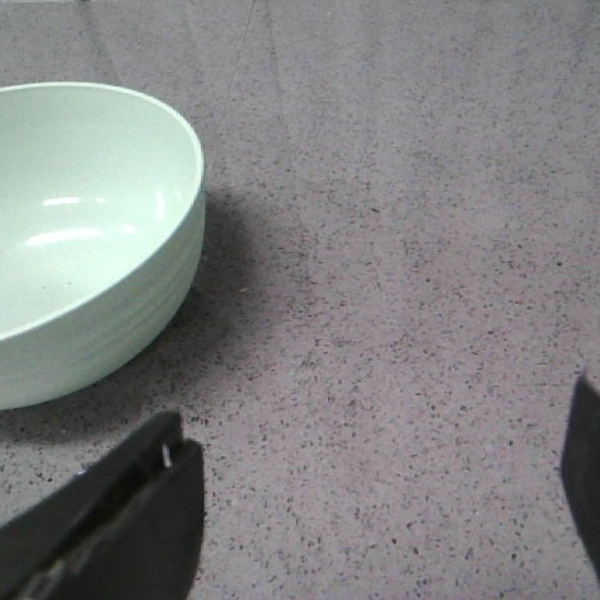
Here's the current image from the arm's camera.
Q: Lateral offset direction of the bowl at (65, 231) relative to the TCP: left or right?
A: left
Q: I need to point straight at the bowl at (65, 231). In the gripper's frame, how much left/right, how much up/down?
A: left: 7.5 in / down: 1.5 in
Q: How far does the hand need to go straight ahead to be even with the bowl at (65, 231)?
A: 10.9 in
